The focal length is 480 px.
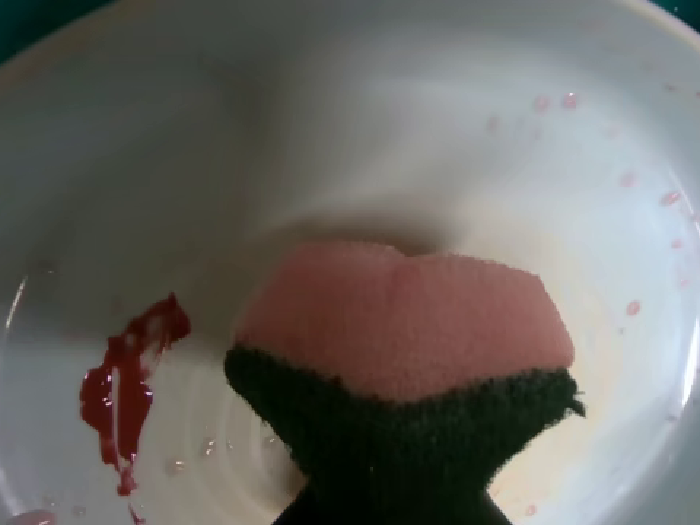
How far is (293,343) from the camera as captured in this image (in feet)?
0.235

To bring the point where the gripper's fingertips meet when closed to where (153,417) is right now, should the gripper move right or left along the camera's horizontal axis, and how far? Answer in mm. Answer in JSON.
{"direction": "left", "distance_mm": 45}

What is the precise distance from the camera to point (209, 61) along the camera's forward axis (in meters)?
0.067

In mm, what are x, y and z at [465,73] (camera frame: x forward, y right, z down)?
(79, 20, -32)

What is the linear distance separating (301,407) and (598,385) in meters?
0.084

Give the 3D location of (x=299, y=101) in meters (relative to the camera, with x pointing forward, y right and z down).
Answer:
(0.074, -0.008, -0.025)

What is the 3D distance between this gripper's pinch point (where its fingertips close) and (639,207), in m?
0.071

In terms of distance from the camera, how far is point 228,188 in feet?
0.254

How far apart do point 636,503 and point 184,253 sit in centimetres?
14.3

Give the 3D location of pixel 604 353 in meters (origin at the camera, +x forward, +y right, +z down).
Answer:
(0.110, 0.062, 0.022)

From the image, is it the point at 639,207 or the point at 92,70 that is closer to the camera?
the point at 92,70

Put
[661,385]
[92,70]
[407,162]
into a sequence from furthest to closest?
1. [661,385]
2. [407,162]
3. [92,70]

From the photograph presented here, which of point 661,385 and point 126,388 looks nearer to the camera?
point 126,388

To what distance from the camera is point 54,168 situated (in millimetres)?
70

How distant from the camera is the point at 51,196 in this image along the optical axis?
0.235ft

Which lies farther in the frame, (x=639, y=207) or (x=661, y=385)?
(x=661, y=385)

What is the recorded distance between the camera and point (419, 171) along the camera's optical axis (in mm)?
85

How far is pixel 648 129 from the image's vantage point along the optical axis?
0.088m

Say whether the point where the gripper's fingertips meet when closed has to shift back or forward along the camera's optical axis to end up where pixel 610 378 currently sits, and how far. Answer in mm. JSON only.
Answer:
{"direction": "forward", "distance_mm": 18}

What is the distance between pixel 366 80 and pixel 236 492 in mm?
86

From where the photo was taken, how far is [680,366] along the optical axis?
0.116 m

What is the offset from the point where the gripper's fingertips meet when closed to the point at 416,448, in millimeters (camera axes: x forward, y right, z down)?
(-35, 1, -10)

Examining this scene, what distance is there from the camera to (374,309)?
0.228 ft

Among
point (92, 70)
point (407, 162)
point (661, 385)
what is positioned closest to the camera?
point (92, 70)

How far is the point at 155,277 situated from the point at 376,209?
4.0 centimetres

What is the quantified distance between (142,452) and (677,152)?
0.123 meters

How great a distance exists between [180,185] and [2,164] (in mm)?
22
